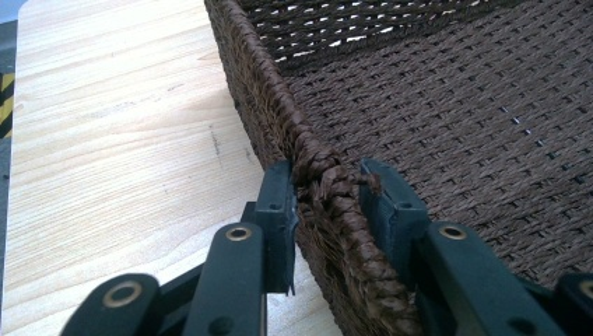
Tell me by how much the surface at [49, 62] is farther from the camera than the wicker basket at pixel [308, 149].
approx. 0.199 metres
Estimate how far from the lens the surface at [95, 60] is.
approx. 0.285 metres
How far does the surface at [490, 53] sit from the wicker basket at pixel [308, 149]?
approx. 0.252 metres
Is the surface at [287, 32] less than 0.5 metres away from where the picture was taken? Yes or no?
yes
Between the surface at [418, 321] and the surface at [95, 60], how far is it?
approx. 0.338 metres
